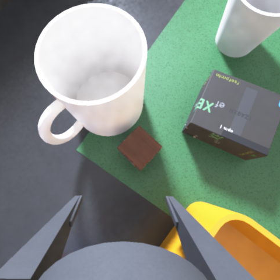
What's farther from the viewpoint: the mug near x=92, y=70 or the box near x=235, y=116?
the mug
Find the distance between the cup near x=253, y=23 and the camera. No need to be exact.
21cm
Please determine whether the surface at x=146, y=66 is closer to the camera than the block near x=139, y=148.
no
What's the z-distance of the surface at x=156, y=168 from the camera? No need to be exact.
24cm
Give me the range from the camera to the surface at x=41, y=45. No need to be exact.
16cm
Who's closer to the camera, the surface at x=8, y=77 or the surface at x=237, y=127?
the surface at x=237, y=127
